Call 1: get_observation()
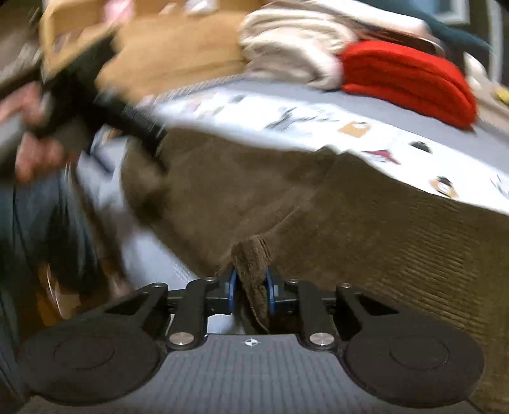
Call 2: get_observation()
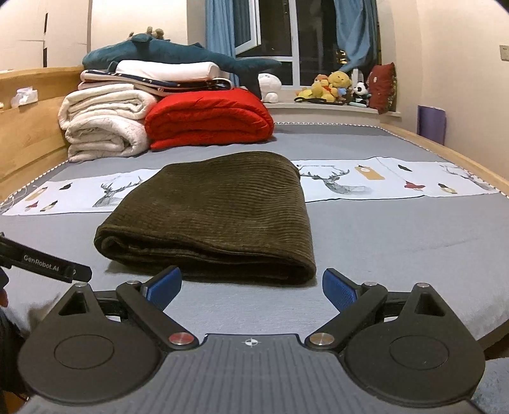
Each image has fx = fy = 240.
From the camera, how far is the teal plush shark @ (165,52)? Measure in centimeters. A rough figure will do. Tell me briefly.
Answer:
102 cm from the camera.
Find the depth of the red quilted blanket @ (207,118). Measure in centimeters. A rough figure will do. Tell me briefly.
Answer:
98 cm, roughly.
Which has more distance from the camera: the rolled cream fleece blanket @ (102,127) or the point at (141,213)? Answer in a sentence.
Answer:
The rolled cream fleece blanket @ (102,127) is the more distant one.
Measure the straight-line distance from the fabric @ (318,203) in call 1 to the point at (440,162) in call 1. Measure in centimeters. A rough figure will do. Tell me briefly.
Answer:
Estimated: 39 cm.
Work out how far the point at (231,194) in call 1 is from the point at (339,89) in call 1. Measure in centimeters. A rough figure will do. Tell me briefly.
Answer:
roughly 92 cm
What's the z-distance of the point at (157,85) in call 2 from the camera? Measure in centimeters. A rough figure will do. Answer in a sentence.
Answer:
It's about 100 cm away.
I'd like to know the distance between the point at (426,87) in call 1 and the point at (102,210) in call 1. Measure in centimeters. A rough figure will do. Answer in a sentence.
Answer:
It's about 102 cm.
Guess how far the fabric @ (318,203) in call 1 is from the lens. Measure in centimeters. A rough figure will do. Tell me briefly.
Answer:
Depth: 25 cm.
